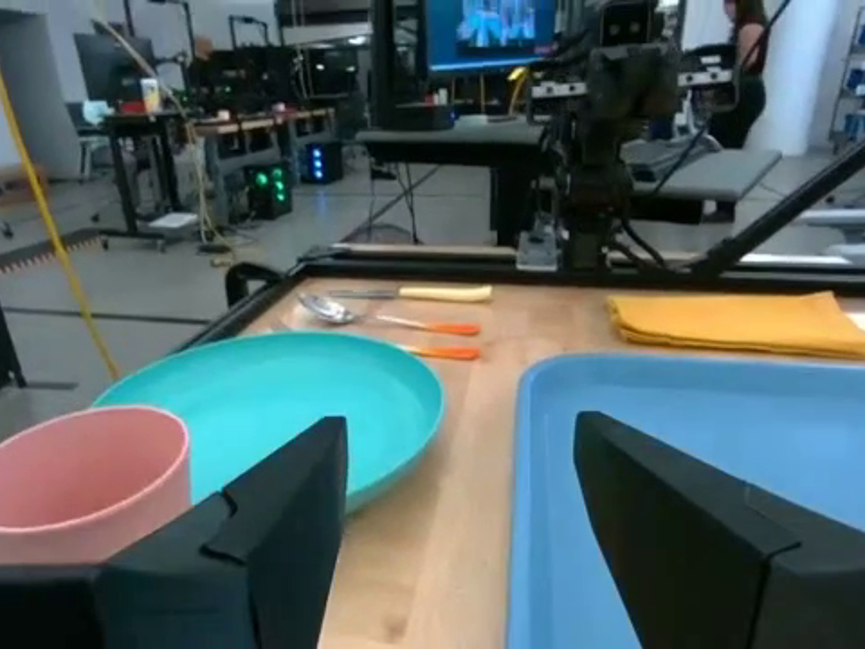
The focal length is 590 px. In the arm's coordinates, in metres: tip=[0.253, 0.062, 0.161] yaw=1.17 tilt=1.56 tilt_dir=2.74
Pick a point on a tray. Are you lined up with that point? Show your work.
Tray: at (847, 435)
Where the gripper would land if lowered vertically: below the image
Error right in the image ≈ 0.297 m
Error up in the image ≈ 0.260 m
Image right, in the arm's axes = (cos(yaw), sin(yaw)) = (cos(1.17), sin(1.17)) = (0.390, 0.921)
Image up, in the arm's axes = (-sin(yaw), cos(yaw)) = (-0.921, 0.390)
Move = error right × image right + error up × image up = 0.297 × (0.390, 0.921) + 0.260 × (-0.921, 0.390) = (-0.124, 0.375) m
Goal = tip + move = (0.253, 0.062) + (-0.124, 0.375) = (0.129, 0.437) m
Distance to move = √((-0.124)² + 0.375²) = 0.395 m
Lined up (within 0.02 m)? 0.395 ≥ 0.02, so no
